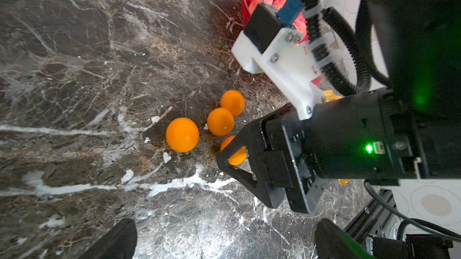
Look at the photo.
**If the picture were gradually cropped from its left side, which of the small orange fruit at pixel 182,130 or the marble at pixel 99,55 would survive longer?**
The small orange fruit

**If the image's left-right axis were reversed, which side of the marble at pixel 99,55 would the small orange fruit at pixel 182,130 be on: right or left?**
Left

